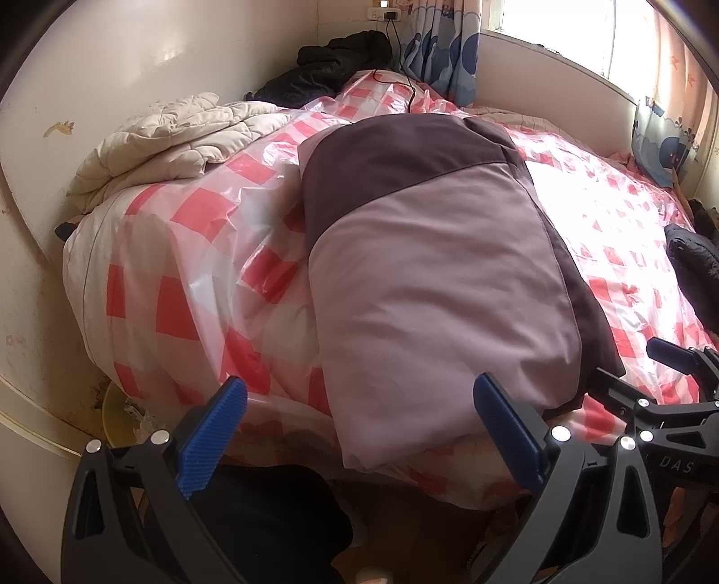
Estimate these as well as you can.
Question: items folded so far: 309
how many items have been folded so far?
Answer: 309 items

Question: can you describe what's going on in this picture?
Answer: a gripper with blue pads is in front of a bed covered in shiny red and white checked plastic. a mauve and dark purple piece of fabric is laid out on it, with a cream padded item and some dark clothing nearby. there are patterned curtains by a bright window at the back.

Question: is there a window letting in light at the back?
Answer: yes, there's a bright window at the back.

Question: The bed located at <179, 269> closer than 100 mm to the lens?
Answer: no

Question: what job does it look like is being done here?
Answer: it looks like a piece of fabric on the bed is being handled, maybe folded or straightened out.

